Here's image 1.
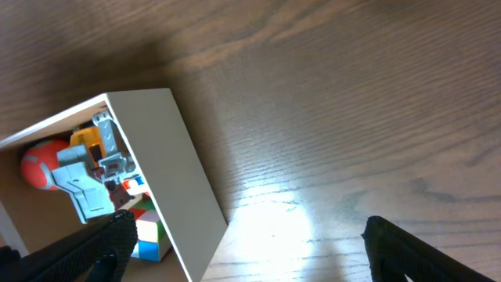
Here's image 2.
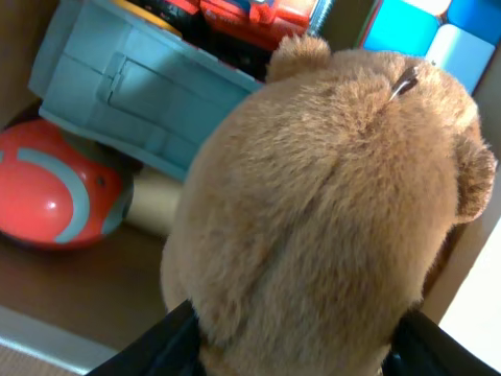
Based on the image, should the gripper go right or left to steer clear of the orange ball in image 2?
Right.
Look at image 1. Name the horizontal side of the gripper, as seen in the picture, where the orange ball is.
Left.
